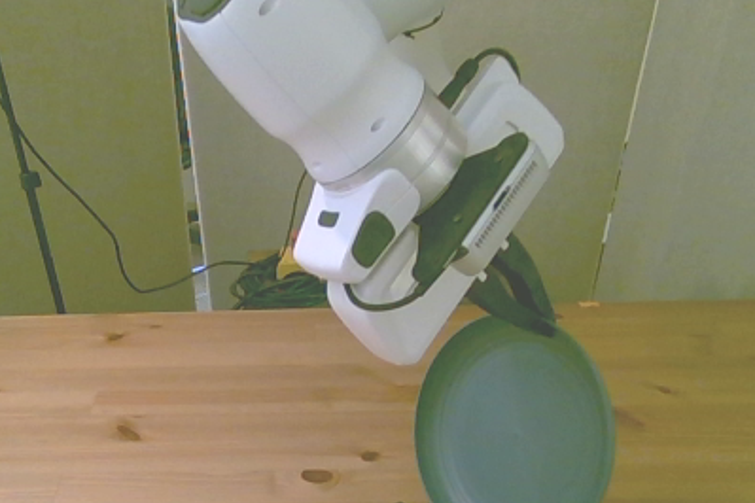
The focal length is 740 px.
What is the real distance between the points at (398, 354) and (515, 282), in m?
0.111
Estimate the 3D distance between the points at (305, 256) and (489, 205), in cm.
12.8
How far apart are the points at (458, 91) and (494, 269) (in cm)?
12.1
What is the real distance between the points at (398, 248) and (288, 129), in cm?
9.8
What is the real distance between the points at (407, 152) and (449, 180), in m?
0.034
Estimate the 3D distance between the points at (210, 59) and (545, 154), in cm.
23.8
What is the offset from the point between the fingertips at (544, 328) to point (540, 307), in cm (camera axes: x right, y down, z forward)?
-1.1, -1.4, -2.2
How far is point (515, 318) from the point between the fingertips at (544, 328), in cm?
4.4
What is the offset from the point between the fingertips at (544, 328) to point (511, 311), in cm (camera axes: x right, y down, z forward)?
-3.5, -1.0, -3.4
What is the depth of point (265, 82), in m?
0.394
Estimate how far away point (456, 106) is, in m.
0.477
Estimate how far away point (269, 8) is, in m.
0.371
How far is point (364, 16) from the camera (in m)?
0.397
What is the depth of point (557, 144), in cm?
50.2
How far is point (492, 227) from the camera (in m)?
0.495
